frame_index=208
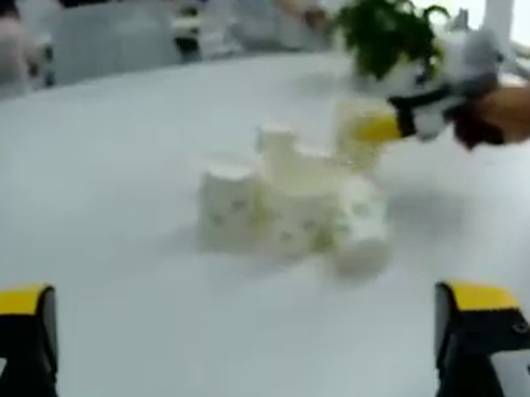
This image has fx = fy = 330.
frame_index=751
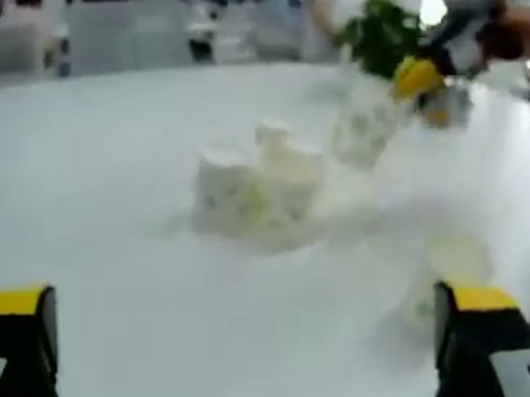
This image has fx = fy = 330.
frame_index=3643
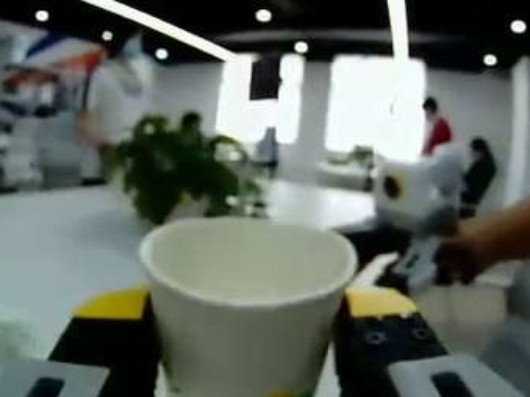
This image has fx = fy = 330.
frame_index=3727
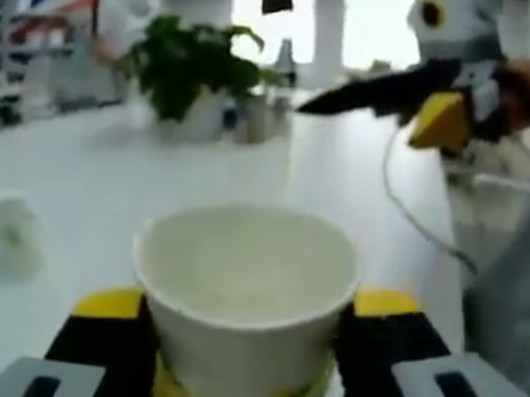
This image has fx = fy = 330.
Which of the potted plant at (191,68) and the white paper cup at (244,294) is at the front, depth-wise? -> The white paper cup.
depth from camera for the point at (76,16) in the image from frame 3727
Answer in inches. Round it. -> 170 inches.
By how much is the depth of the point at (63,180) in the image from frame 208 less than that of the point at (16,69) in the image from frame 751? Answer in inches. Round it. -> 40 inches.
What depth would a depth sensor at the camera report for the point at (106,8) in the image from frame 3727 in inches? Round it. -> 48 inches.
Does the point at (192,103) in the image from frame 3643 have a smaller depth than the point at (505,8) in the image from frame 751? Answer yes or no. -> No.
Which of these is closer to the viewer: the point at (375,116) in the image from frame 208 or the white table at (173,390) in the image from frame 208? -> The white table at (173,390) in the image from frame 208.
